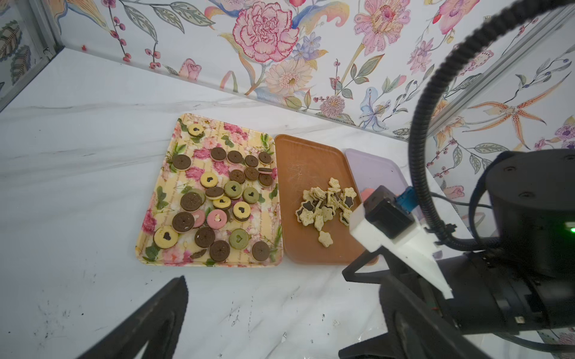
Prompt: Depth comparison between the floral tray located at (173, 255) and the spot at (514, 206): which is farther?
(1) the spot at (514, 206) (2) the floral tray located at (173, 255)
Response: 2

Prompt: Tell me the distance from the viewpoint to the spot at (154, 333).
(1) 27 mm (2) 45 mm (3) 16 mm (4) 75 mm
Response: 4

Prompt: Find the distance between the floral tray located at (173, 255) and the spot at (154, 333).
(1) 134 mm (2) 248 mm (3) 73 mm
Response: 2

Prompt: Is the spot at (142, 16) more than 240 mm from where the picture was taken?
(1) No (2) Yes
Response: 2

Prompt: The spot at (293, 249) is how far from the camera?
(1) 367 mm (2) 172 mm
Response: 1

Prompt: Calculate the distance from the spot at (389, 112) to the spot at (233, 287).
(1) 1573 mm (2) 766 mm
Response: 2

